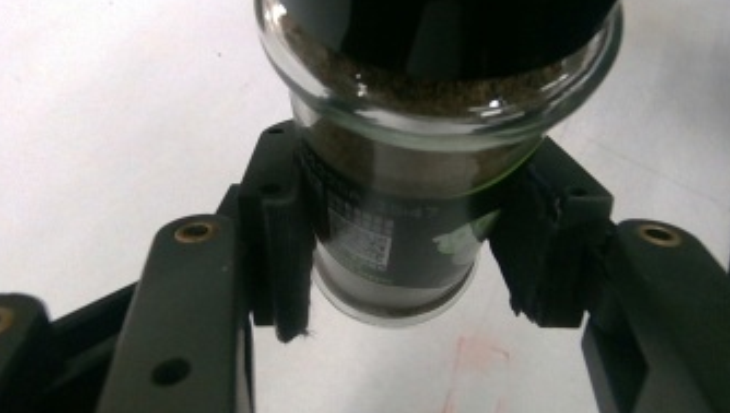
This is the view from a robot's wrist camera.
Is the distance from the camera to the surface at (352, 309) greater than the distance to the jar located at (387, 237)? yes
